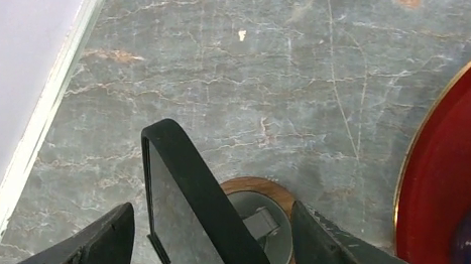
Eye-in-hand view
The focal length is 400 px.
**Tell me how much farther the gripper must advance to line up with the phone stand at (263, 223). I need it in centimeters.**
6.9

**In the left-right direction, how far is the phone stand at (263, 223) from the fingers? I need it in centimeters. Use signs: + is right.**
3.6

